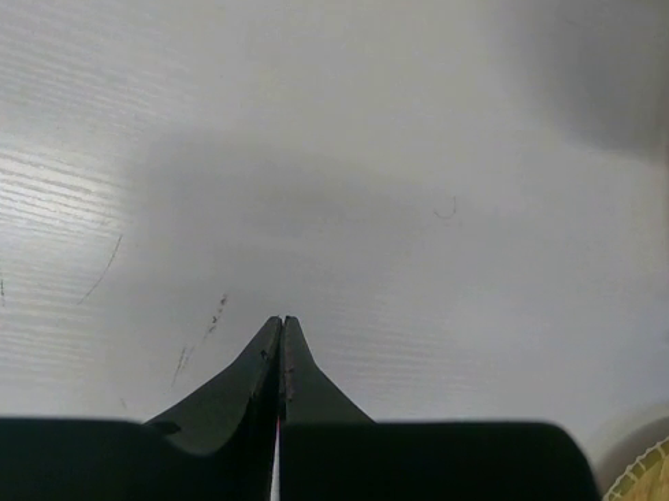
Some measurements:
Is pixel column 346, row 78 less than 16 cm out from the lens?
Nope
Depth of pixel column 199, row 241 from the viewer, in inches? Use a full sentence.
The distance between the lens and pixel column 199, row 241 is 9.5 in.
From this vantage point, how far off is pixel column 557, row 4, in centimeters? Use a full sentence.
Pixel column 557, row 4 appears at a camera distance of 29.2 cm.
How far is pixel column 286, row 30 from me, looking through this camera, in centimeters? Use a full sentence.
From the viewpoint of this photo, pixel column 286, row 30 is 24.6 cm away.
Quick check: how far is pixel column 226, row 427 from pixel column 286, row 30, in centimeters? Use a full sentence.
The vector from pixel column 226, row 427 to pixel column 286, row 30 has a length of 21.4 cm.
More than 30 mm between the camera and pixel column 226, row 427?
Yep
